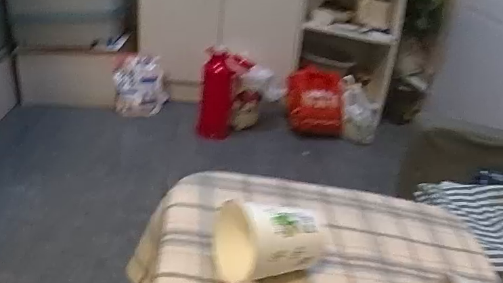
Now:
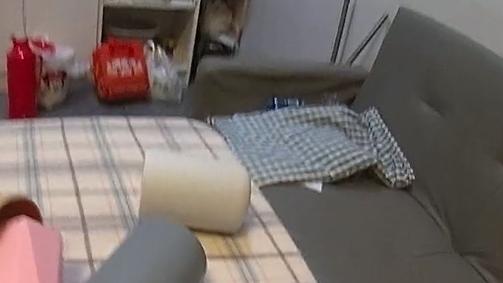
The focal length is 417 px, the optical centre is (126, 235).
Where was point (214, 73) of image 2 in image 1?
[431, 133]
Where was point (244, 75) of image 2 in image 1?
[459, 140]
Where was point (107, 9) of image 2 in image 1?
[307, 34]
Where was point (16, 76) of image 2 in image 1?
[211, 91]
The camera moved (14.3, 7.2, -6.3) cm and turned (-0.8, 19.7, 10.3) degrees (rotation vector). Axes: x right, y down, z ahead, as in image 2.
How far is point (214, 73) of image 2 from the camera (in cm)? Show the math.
In image 1: (431, 133)
Lens distortion: too large to triangulate
Depth by eye ≈ 105.4 cm
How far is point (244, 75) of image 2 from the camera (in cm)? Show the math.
In image 1: (459, 140)
Lens distortion: too large to triangulate
Depth by eye ≈ 106.1 cm
